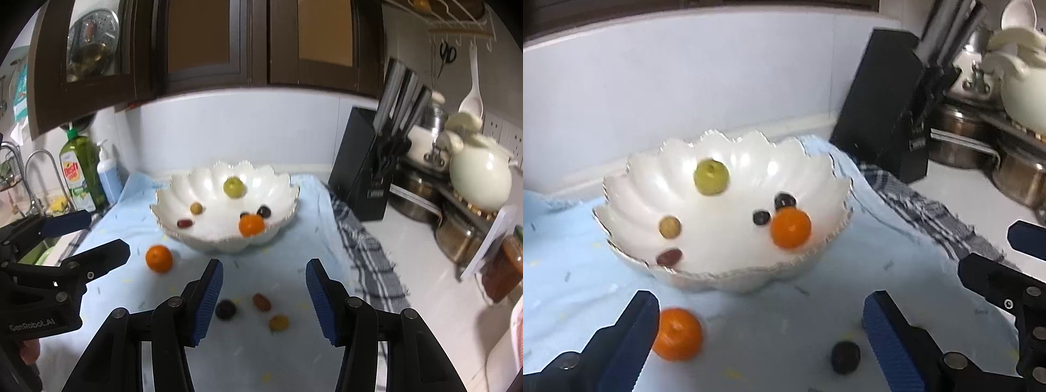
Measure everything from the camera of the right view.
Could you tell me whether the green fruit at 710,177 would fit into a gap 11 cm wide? yes
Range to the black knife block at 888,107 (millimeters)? Its depth is about 436 mm.
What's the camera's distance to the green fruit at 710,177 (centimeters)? It's about 42.5 cm away.
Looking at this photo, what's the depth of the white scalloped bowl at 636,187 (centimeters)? It's 40.3 cm away.
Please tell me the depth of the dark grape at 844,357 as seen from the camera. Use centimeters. 23.7 cm from the camera.
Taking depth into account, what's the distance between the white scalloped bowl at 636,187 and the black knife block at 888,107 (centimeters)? 36.6 cm or so.
